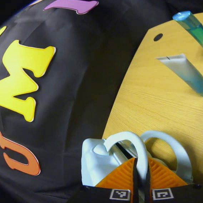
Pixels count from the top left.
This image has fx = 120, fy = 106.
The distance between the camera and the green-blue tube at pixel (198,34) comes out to 10.6 cm.
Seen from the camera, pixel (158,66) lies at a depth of 28.1 cm.
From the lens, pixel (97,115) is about 44.6 cm away.
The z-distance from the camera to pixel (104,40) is 39.7 cm.
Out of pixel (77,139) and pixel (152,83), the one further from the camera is pixel (77,139).
